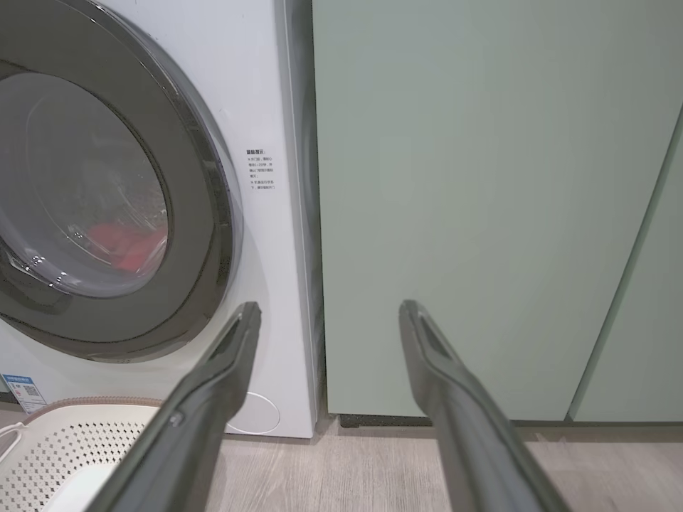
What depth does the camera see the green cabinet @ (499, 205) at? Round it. 46 centimetres
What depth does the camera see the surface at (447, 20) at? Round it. 39 centimetres
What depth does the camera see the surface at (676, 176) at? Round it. 44 centimetres
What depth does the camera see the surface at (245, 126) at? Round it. 42 centimetres
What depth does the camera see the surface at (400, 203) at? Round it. 47 centimetres
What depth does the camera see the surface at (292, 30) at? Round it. 39 centimetres
